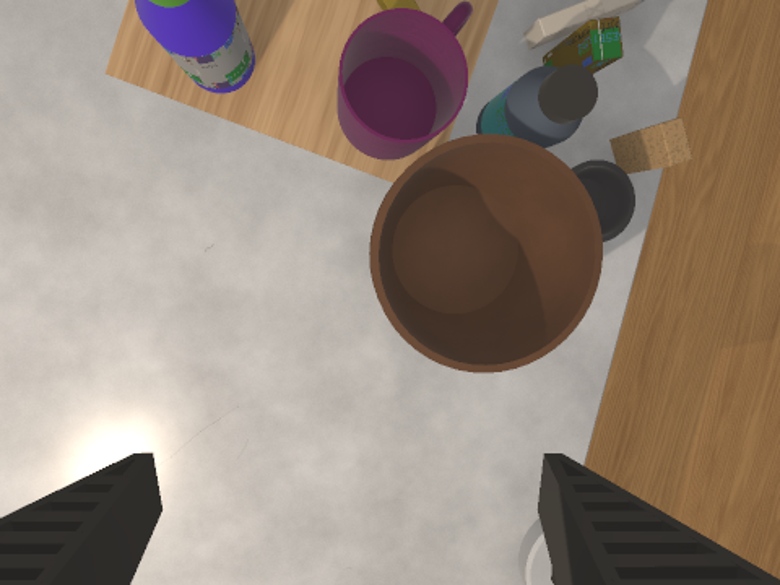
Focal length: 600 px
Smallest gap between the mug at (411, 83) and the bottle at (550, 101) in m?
0.03

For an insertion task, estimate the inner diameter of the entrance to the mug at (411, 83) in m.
0.07

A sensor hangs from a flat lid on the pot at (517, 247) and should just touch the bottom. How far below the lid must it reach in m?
0.09

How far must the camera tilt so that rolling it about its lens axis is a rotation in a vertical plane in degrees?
81

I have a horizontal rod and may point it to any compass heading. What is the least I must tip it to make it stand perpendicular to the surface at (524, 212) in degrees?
18

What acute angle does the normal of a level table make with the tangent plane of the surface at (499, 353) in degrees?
5

